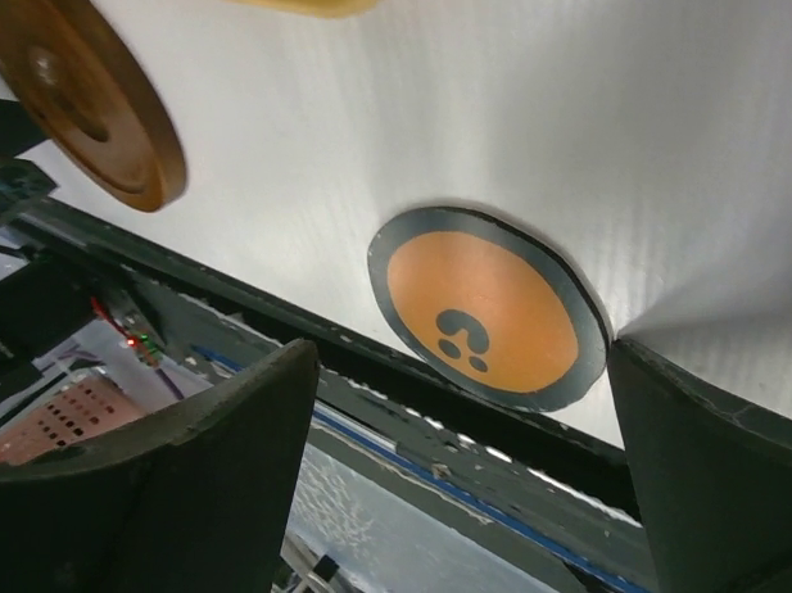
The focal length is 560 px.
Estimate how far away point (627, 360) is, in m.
0.134
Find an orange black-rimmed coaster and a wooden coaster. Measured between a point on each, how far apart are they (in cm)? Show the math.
Orange black-rimmed coaster: at (488, 307), depth ≈ 17.1 cm
Wooden coaster: at (68, 67), depth ≈ 21.3 cm
Difference in the image plane ≈ 18.5 cm
Depth difference = 21.3 - 17.1 = 4.2 cm
Distance = sqrt(difference in the image plane^2 + depth difference^2) = sqrt(18.5^2 + 4.2^2) = 19.0 cm
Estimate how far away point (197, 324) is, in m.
0.359
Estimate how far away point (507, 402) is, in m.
0.203
